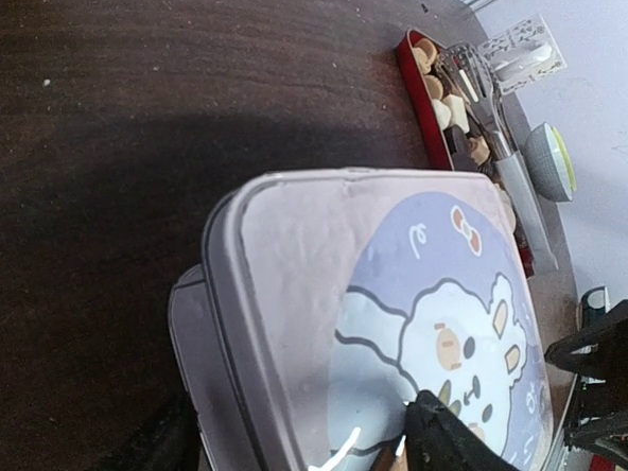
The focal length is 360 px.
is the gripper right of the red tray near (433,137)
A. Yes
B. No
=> B
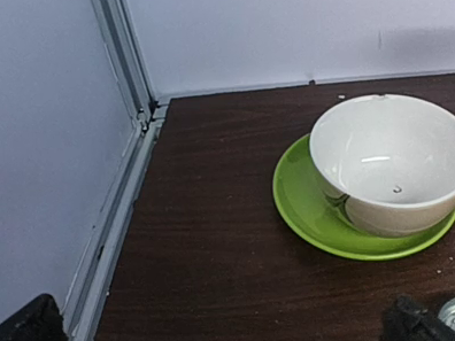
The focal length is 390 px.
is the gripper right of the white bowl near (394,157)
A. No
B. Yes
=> A
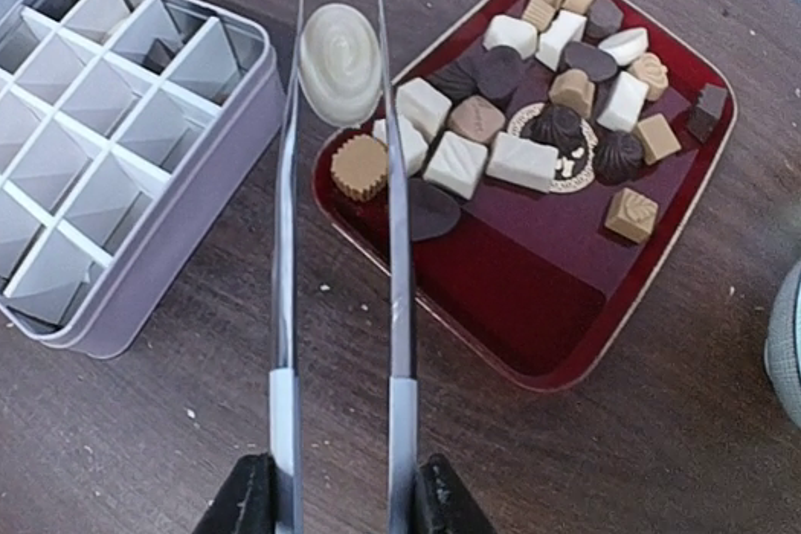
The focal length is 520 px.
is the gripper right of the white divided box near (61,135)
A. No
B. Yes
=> B
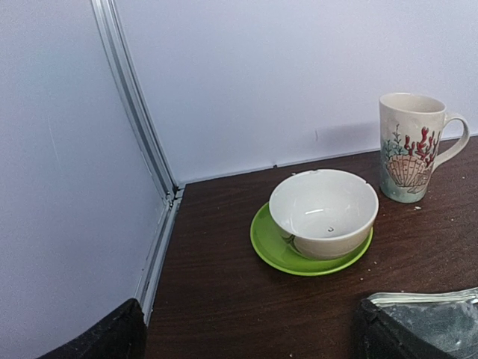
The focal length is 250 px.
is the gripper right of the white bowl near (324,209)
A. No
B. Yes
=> A
